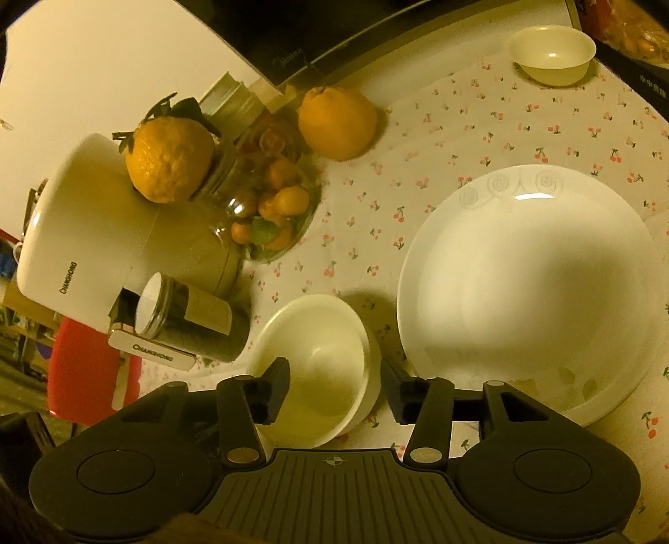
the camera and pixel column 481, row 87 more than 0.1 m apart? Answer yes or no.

Yes.

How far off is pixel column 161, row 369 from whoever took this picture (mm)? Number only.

468

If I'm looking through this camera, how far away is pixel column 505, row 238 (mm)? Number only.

202

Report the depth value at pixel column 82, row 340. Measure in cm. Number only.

56.2

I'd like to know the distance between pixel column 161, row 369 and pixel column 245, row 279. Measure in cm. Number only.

24.7

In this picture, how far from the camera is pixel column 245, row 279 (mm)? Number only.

399

